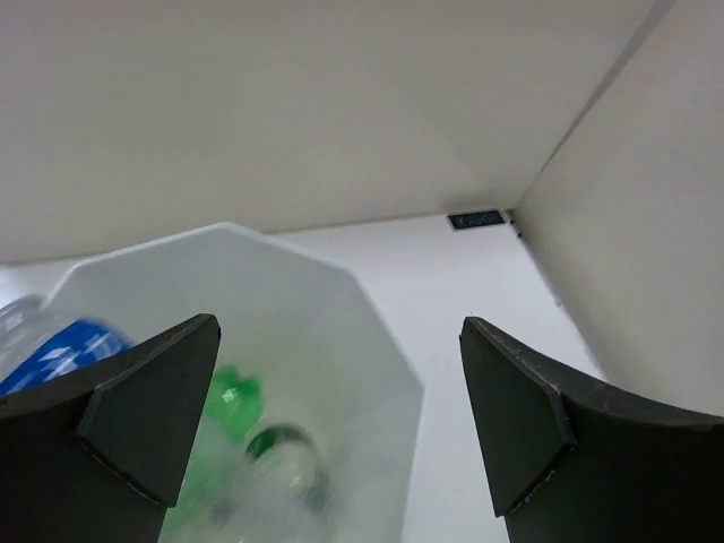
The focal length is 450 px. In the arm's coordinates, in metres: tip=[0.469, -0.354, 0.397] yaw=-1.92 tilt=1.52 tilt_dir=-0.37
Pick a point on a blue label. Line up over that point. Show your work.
Blue label: pixel (84, 342)
Where the gripper would land: (248, 506)
Gap right in the image ≈ -0.096 m
Gap up in the image ≈ 0.014 m
Image right, in the arm's axes = (cos(yaw), sin(yaw)) = (cos(-1.92), sin(-1.92)) = (-0.342, -0.940)
Image up, in the arm's axes = (-sin(yaw), cos(yaw)) = (0.940, -0.342)
Move = gap right × image right + gap up × image up = -0.096 × (-0.342, -0.940) + 0.014 × (0.940, -0.342) = (0.046, 0.085) m
New position = tip + move = (0.469, -0.354) + (0.046, 0.085) = (0.515, -0.269) m
Length of the move = √(0.046² + 0.085²) = 0.097 m
Already lined up (within 0.02 m)? 0.097 ≥ 0.02, so no
